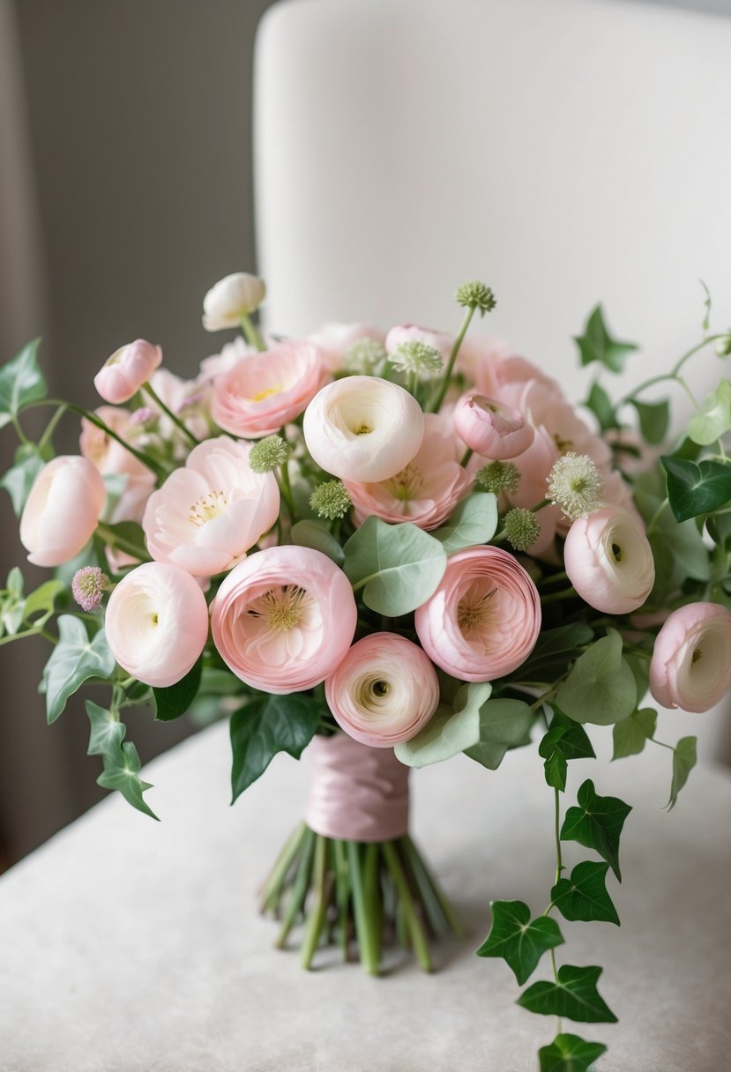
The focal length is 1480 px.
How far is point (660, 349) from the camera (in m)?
0.89
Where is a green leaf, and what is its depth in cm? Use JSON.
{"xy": [268, 734], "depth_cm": 61.4}
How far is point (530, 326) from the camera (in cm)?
94.6
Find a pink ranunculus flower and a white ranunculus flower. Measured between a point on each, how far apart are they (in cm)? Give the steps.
Pink ranunculus flower: at (284, 619), depth ~ 58.7 cm
White ranunculus flower: at (363, 428), depth ~ 59.8 cm
Offset in the image plane ~ 8.3 cm
Depth offset = 59.8 - 58.7 = 1.1 cm
Straight-line distance = sqrt(offset in the image plane**2 + depth offset**2) = sqrt(8.3**2 + 1.1**2) = 8.4 cm
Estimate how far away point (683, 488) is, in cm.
61.4
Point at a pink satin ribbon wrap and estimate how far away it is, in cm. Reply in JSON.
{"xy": [356, 792], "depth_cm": 70.3}
